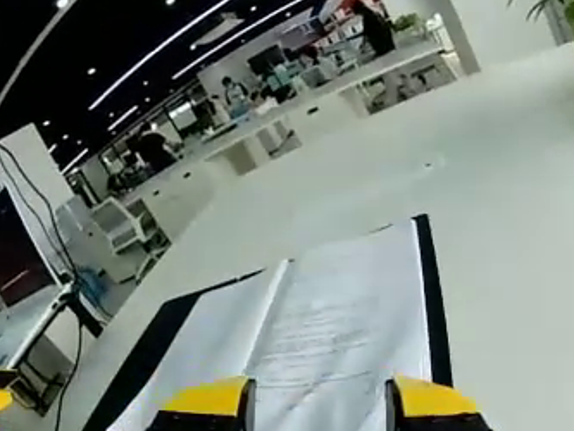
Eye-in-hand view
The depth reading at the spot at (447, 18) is 2.42 meters.
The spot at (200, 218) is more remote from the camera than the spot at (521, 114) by 0.53 meters.
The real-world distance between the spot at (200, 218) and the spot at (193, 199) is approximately 1.82 meters.
